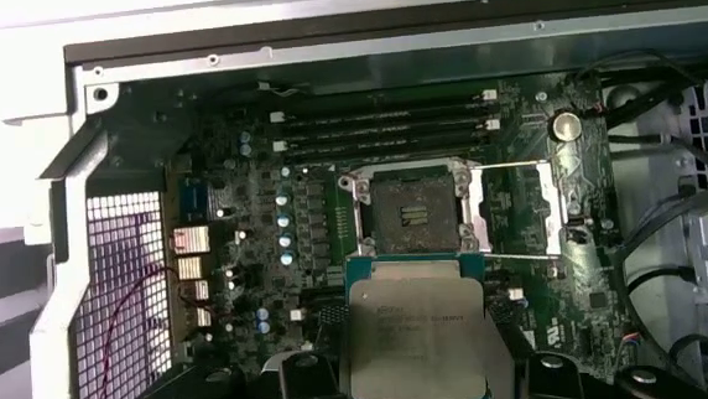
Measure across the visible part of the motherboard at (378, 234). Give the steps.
True size: about 30.3 cm
Endpoints: (173, 241), (617, 226)
Apparent size = sqrt((617 - 173)^2 + (241 - 226)^2) = 444 px
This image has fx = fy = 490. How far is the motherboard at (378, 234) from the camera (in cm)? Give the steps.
Distance = focal length * true size / apparent size = 490 * 30.3 / 444 = 33.4 cm
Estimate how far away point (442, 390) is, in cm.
15.1
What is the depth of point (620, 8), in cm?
20.3
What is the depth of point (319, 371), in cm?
10.4
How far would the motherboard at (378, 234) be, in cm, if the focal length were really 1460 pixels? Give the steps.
Distance = focal length * true size / apparent size = 1460 * 30.3 / 444 = 99.6 cm
